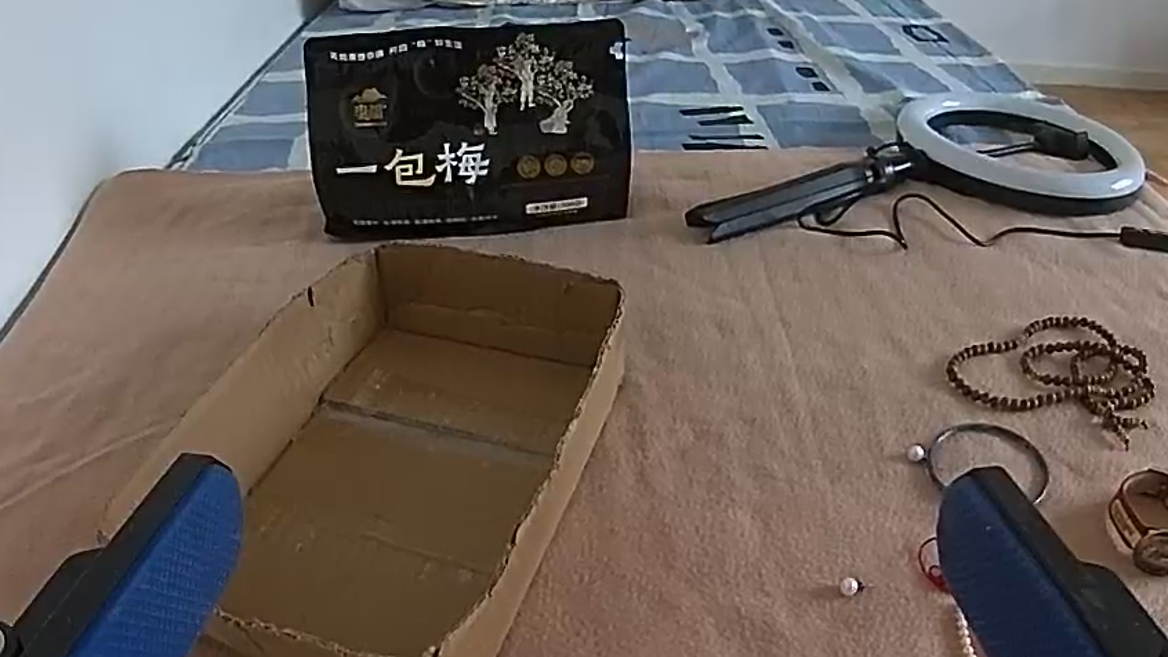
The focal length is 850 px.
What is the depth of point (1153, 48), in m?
1.801
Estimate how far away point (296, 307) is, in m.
0.449
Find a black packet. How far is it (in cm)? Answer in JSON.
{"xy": [436, 130], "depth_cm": 60.8}
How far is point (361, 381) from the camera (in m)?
0.475
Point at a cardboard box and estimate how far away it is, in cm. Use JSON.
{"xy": [413, 417], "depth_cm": 45.0}
